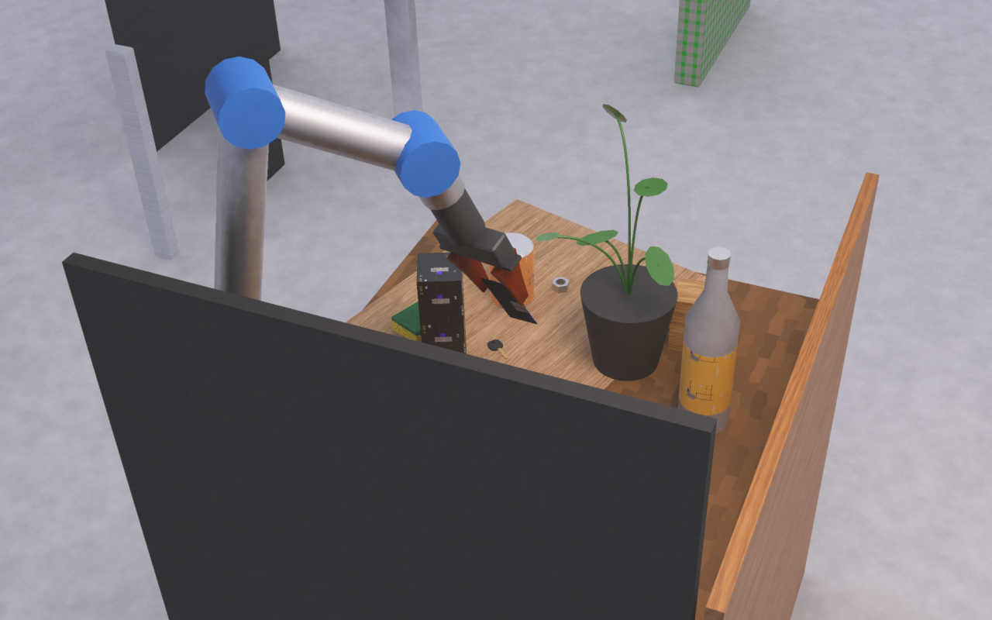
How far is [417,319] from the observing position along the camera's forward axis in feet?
6.63

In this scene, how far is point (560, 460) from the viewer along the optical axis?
123.9 cm

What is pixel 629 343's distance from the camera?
186.4 cm

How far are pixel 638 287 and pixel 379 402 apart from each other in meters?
0.70

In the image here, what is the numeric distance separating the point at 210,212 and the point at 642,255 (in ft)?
5.82

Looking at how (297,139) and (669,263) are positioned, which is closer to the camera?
(297,139)

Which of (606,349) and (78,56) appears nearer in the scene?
(606,349)

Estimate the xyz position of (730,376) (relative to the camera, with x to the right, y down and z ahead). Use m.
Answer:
(0.334, 0.094, 1.779)

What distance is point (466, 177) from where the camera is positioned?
3.70 meters

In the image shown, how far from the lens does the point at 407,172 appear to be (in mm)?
1431

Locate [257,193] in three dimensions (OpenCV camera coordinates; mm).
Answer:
(-271, -133, 1418)

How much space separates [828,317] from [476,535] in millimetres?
589

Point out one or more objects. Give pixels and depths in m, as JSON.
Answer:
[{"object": "bottle", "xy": [711, 346], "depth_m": 1.729}, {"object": "box", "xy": [441, 302], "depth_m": 1.850}]

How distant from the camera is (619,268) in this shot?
6.355 feet

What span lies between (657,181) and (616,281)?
0.709 ft

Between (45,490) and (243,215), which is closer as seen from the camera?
(243,215)

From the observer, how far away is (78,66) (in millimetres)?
4340

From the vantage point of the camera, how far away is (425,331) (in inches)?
74.13
